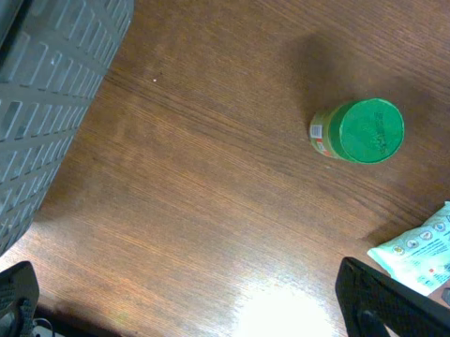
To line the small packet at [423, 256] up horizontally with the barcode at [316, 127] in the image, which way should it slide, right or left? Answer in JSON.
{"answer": "left"}

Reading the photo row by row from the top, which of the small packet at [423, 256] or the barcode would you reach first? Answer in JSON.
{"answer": "the barcode"}

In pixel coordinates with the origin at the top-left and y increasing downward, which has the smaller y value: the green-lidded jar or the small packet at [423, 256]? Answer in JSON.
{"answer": "the green-lidded jar"}

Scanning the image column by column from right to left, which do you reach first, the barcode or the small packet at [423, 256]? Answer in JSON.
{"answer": "the small packet"}

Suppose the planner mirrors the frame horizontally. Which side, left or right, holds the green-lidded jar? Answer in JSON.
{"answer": "left"}

